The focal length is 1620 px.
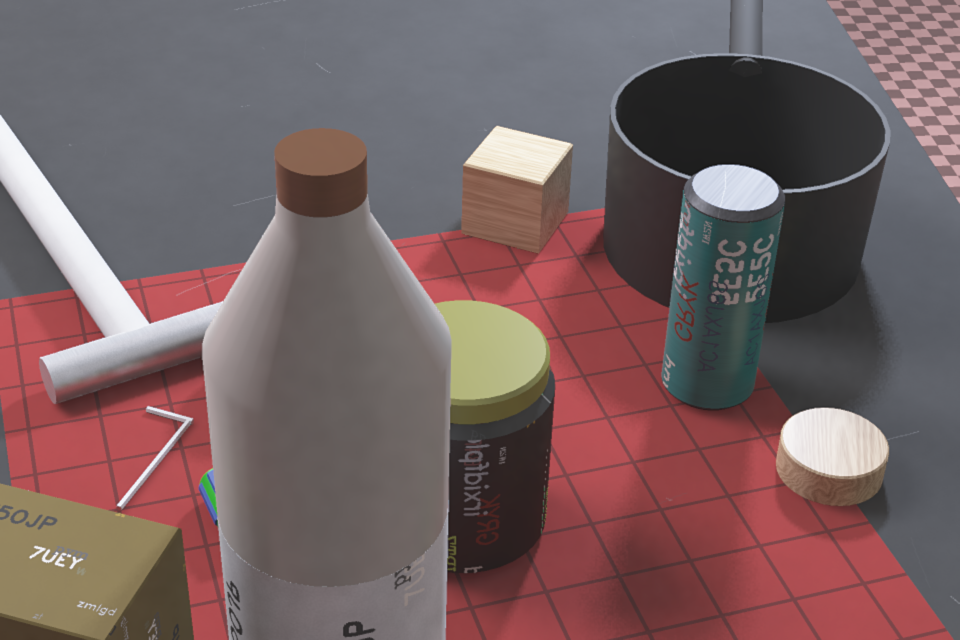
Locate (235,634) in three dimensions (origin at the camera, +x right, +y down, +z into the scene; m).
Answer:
(-0.095, 0.123, 0.632)

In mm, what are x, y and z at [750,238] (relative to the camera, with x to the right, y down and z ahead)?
(140, -42, 840)

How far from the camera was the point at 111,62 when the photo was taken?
122.4cm

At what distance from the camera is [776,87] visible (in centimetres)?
106.2

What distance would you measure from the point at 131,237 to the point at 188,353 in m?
0.15

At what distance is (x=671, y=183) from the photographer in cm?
94.0

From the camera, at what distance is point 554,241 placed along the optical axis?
1046 millimetres

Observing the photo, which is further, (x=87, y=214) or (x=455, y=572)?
(x=87, y=214)

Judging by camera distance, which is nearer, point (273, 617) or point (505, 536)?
point (273, 617)

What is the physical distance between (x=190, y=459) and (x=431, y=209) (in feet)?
0.92

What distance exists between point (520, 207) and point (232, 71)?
313mm

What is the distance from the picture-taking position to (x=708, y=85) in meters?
1.07

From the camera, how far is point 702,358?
888mm

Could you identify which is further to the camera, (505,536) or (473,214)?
(473,214)

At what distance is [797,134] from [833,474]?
30.8cm

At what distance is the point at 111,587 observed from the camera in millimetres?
574

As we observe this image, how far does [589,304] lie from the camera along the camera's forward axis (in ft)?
3.25
